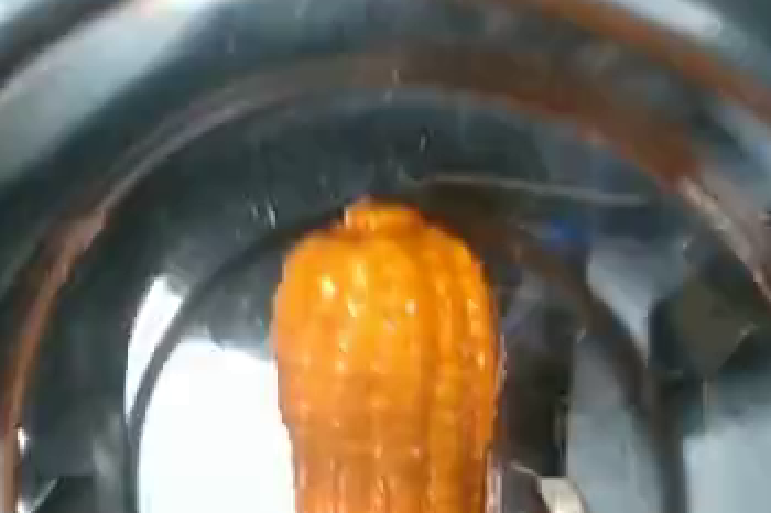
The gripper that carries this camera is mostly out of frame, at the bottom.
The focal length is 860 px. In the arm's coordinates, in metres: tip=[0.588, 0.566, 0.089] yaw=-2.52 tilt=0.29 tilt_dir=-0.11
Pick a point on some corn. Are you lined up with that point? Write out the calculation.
Corn: at (388, 439)
Spot straight below the gripper: (321, 496)
Gap right in the image: about 0.017 m
Gap up in the image: about 0.016 m
Image right, in the arm's axes = (cos(yaw), sin(yaw)) = (cos(-2.52), sin(-2.52)) = (-0.813, -0.582)
Image up, in the arm's axes = (-sin(yaw), cos(yaw)) = (0.582, -0.813)
Move = gap right * image right + gap up * image up = 0.017 * (-0.813, -0.582) + 0.016 * (0.582, -0.813) = (-0.005, -0.023) m
Goal = tip + move = (0.588, 0.566) + (-0.005, -0.023) = (0.583, 0.543) m
Length of the move = sqrt((-0.005)^2 + (-0.023)^2) = 0.024 m
Lined up (within 0.02 m)? 0.024 >= 0.02, so no
